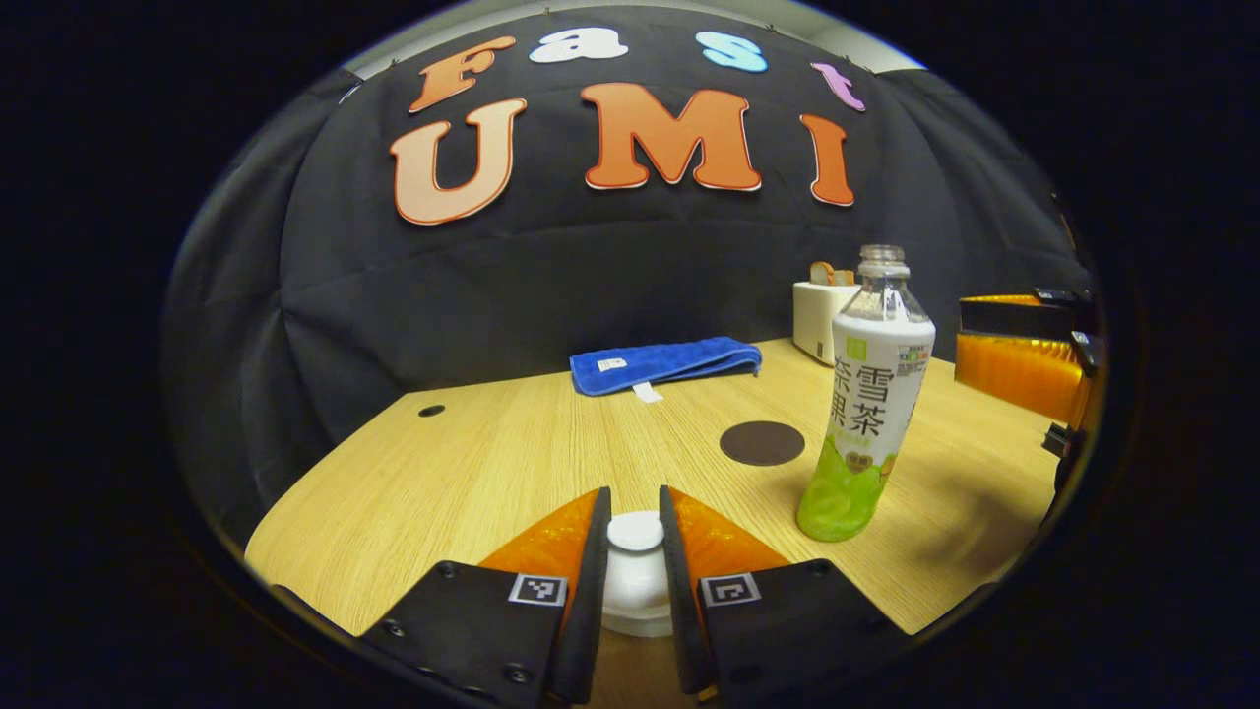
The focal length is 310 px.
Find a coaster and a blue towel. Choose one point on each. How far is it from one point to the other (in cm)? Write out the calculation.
Coaster: at (759, 441), depth ~ 33.2 cm
Blue towel: at (658, 362), depth ~ 60.3 cm
Difference across the image ~ 13.8 cm
Depth difference = 60.3 - 33.2 = 27.1 cm
Straight-line distance = sqrt(difference across the image**2 + depth difference**2) = sqrt(13.8**2 + 27.1**2) = 30.4 cm
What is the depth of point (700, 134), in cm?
49.0
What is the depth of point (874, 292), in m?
0.127
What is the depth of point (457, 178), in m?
0.479
